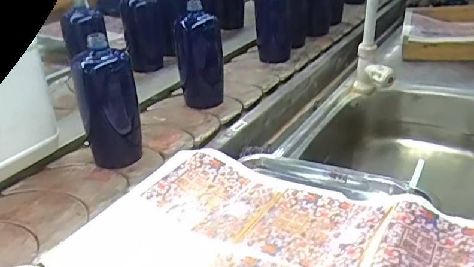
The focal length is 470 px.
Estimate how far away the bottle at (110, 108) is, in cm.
68.8
